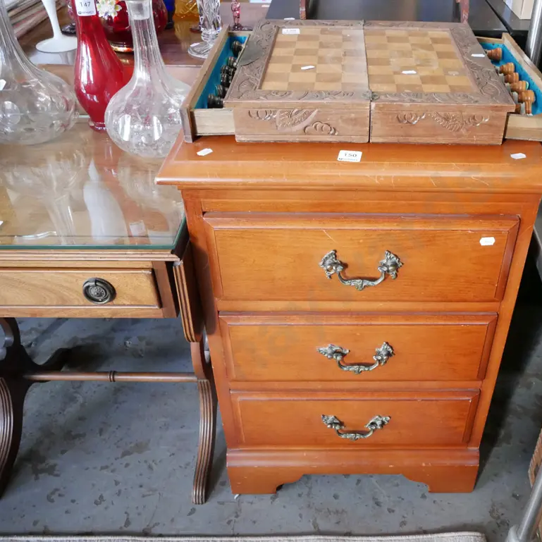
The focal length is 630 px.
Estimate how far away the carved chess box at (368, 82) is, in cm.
94.1
